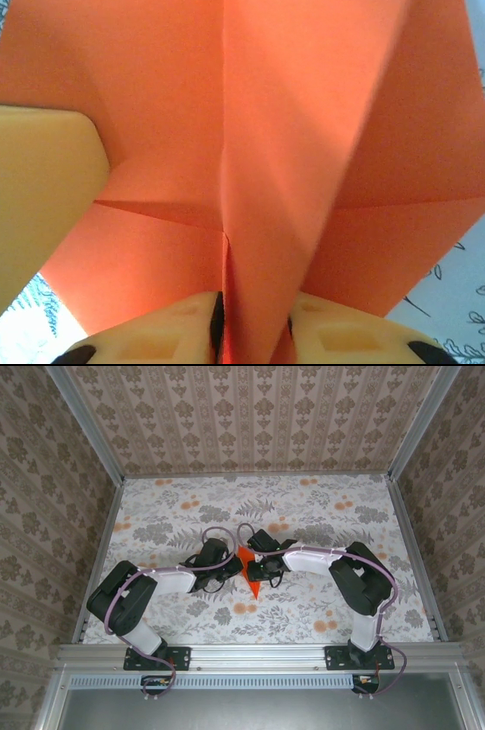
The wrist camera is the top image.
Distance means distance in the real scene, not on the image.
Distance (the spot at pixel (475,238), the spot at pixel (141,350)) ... 0.077 m
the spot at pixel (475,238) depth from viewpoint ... 0.078 m
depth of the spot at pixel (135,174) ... 0.092 m
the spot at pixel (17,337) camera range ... 0.146 m
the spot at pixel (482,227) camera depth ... 0.077 m
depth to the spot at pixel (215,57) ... 0.084 m
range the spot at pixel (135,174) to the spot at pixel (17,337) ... 0.111 m
